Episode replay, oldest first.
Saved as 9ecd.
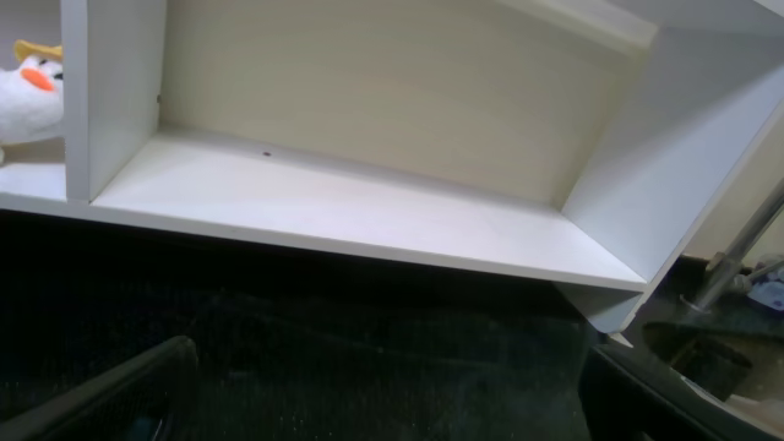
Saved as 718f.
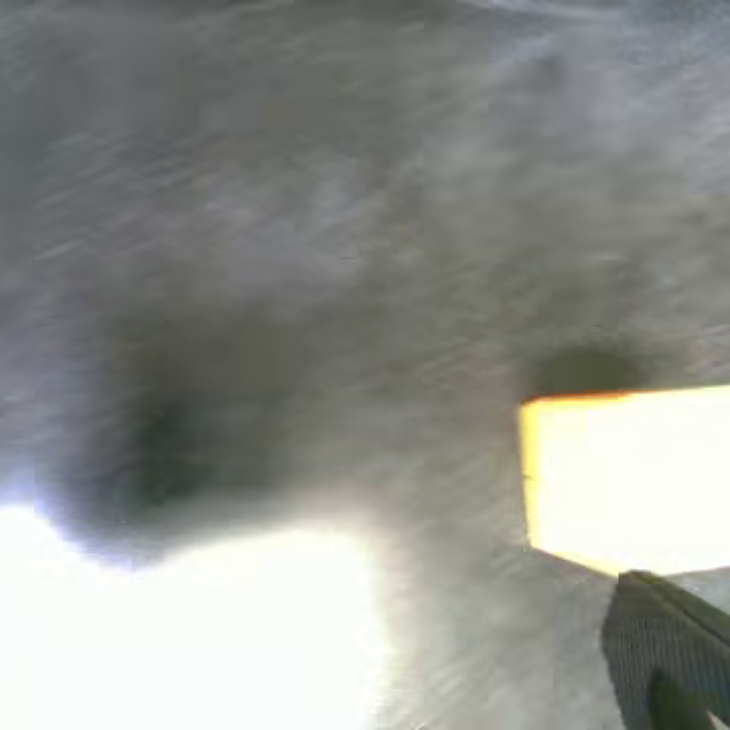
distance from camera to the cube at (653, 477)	18.7 centimeters
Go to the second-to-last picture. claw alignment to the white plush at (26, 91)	left: 23.7 centimeters, up: 2.8 centimeters
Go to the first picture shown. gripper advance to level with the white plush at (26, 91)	18.9 centimeters
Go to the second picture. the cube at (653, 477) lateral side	right
